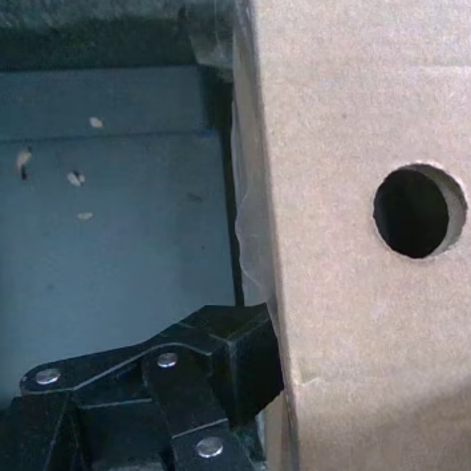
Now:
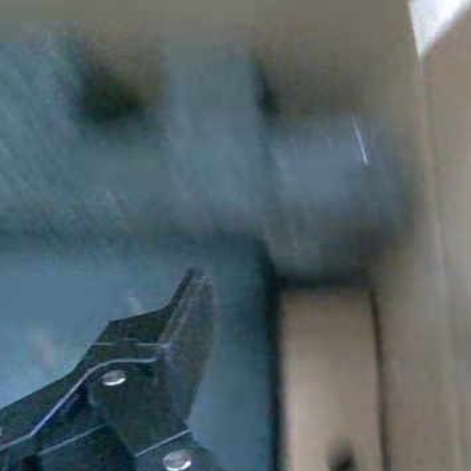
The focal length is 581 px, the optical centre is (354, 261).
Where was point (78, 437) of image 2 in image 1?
on the gripper
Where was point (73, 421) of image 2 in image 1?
on the gripper
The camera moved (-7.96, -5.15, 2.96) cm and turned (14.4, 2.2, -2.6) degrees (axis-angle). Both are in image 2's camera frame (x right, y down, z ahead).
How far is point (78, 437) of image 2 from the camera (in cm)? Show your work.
In image 1: it moves with the camera, so can't triangulate
Depth ≈ 9.5 cm
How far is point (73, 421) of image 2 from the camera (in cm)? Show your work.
In image 1: it moves with the camera, so can't triangulate
Depth ≈ 9.8 cm
